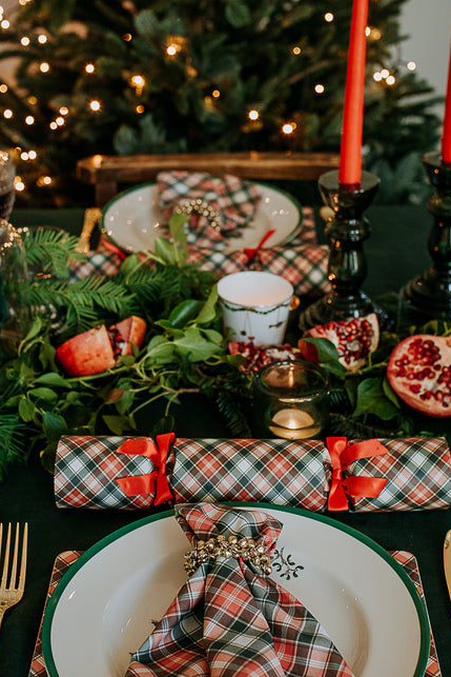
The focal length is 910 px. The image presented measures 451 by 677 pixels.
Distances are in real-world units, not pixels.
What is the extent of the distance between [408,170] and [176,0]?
2.19 ft

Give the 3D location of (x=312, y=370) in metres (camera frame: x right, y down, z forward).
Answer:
(0.08, 0.03, 0.82)

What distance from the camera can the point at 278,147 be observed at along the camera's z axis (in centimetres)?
210

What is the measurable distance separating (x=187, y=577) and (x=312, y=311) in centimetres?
39

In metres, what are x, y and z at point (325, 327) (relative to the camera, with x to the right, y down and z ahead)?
(0.10, -0.01, 0.91)

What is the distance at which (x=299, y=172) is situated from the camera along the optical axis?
1.47m

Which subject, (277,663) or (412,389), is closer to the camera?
(277,663)

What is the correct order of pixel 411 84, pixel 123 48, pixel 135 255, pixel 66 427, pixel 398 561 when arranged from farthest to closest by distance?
pixel 411 84 > pixel 123 48 > pixel 135 255 > pixel 66 427 > pixel 398 561

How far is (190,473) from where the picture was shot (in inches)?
29.5

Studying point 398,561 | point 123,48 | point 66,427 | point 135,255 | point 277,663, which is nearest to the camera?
point 277,663

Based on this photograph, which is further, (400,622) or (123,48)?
(123,48)

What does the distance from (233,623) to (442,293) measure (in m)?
0.52

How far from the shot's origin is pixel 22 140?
217 centimetres

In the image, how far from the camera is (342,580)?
674 millimetres

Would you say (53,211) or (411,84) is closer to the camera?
(53,211)

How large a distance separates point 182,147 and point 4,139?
1.96 feet

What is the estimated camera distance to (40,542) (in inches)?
29.3

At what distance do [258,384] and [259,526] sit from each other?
0.18 meters

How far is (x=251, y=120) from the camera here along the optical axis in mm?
1953

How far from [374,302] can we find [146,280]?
0.87ft

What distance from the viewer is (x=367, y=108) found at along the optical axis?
6.89 feet

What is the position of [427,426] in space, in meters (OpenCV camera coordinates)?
(0.19, 0.08, 0.88)

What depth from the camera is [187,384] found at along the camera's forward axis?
0.94 metres
